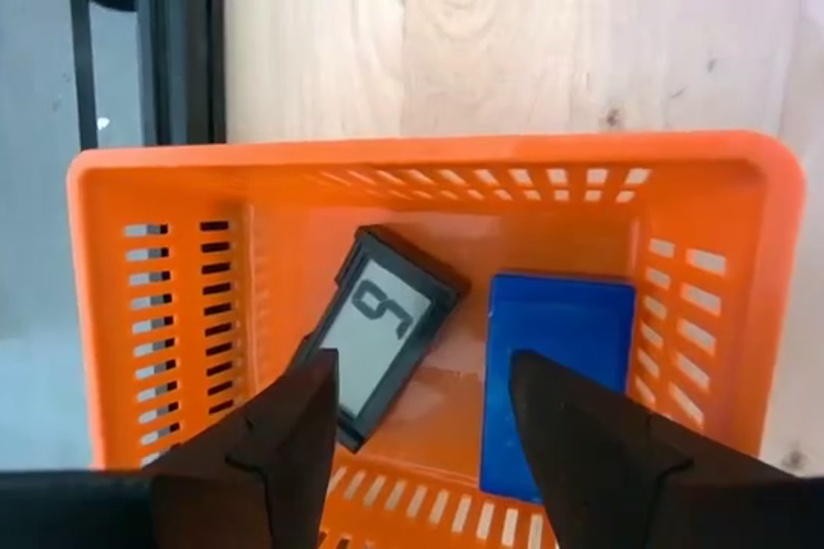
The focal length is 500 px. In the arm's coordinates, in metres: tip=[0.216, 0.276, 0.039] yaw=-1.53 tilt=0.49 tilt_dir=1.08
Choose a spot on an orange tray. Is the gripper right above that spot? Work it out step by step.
Orange tray: pixel (212, 226)
Going straight down, the gripper lands at: (471, 329)
Offset right in the image ≈ -0.080 m
Offset up in the image ≈ 0.030 m
Image right, in the arm's axes = (cos(yaw), sin(yaw)) = (cos(-1.53), sin(-1.53)) = (0.041, -0.999)
Image up, in the arm's axes = (-sin(yaw), cos(yaw)) = (0.999, 0.041)
Move = offset right × image right + offset up × image up = -0.080 × (0.041, -0.999) + 0.030 × (0.999, 0.041) = (0.027, 0.081) m
Target = tip + move = (0.216, 0.276) + (0.027, 0.081) = (0.243, 0.357) m
Length of the move = √(0.027² + 0.081²) = 0.085 m
Lined up (within 0.02 m)? 0.085 ≥ 0.02, so no
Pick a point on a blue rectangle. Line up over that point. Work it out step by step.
Blue rectangle: pixel (559, 317)
Going straight down, the gripper lands at: (471, 329)
Offset right in the image ≈ 0.026 m
Offset up in the image ≈ 0.007 m
Image right, in the arm's axes = (cos(yaw), sin(yaw)) = (cos(-1.53), sin(-1.53)) = (0.041, -0.999)
Image up, in the arm's axes = (-sin(yaw), cos(yaw)) = (0.999, 0.041)
Move = offset right × image right + offset up × image up = 0.026 × (0.041, -0.999) + 0.007 × (0.999, 0.041) = (0.008, -0.026) m
Target = tip + move = (0.216, 0.276) + (0.008, -0.026) = (0.224, 0.250) m
Length of the move = √(0.008² + (-0.026)²) = 0.027 m
Lined up already (within 0.02 m)? 0.027 ≥ 0.02, so no
